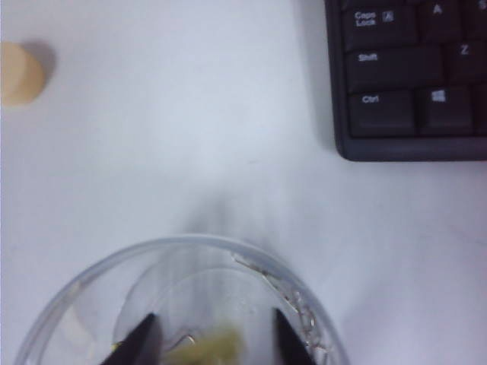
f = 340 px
1. I want to know the distance between the gripper fingertips and the beige stopper. Use centimeters. Reply in plain English.
17 cm from the fingertips.
2. Please estimate how far the yellow clip lies ahead of the gripper tips along its pointing axis. Use centimeters. Reply in plain English.
3 cm along the approach axis.
3. Compute the lateral displacement of the box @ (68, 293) from the center of the fingertips. Use centimeters. Reply in plain English.
Approximately 8 cm to the left.
